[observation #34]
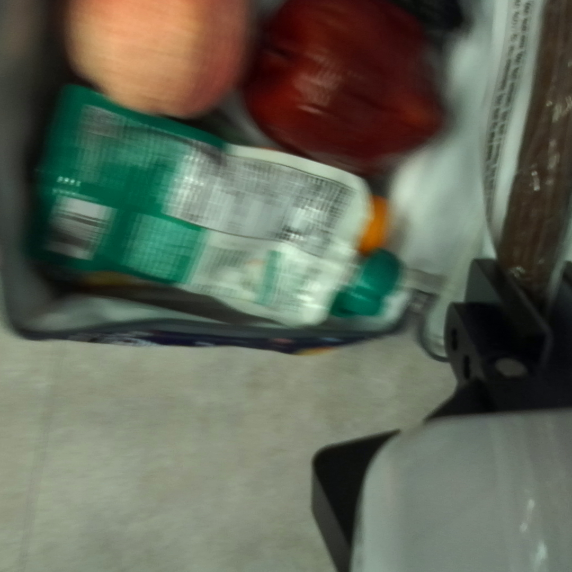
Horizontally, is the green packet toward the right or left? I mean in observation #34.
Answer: left
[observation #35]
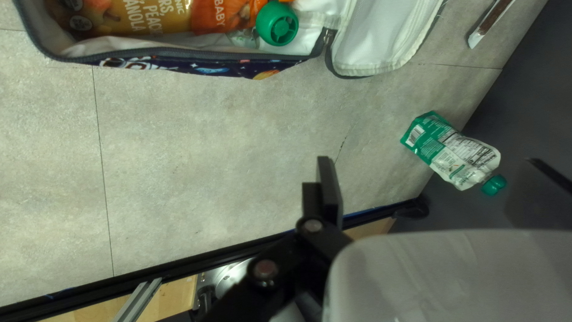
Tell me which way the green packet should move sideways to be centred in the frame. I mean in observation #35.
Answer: left
